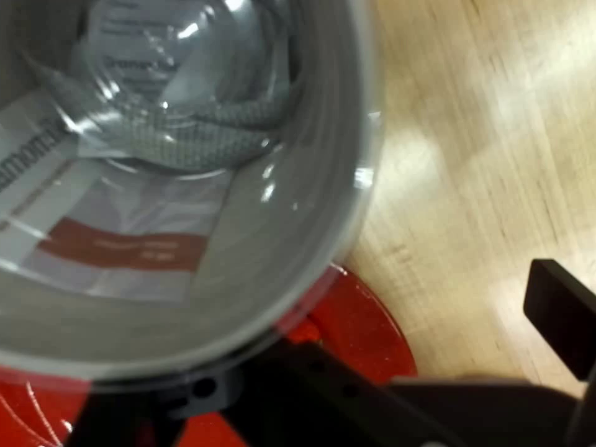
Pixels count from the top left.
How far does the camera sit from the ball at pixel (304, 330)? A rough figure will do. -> 24 centimeters
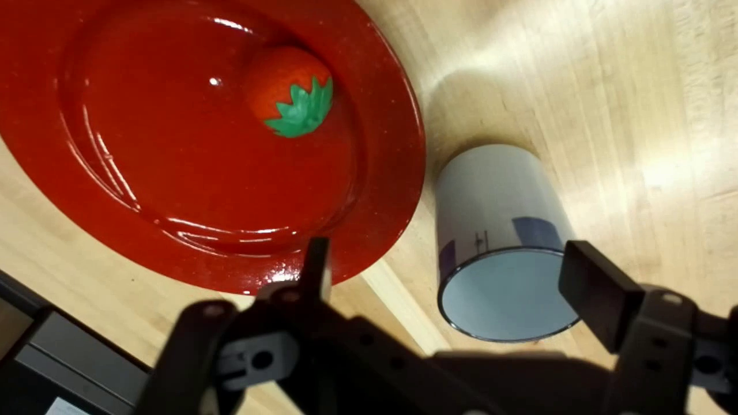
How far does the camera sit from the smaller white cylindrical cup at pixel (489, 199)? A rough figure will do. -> 21 centimeters
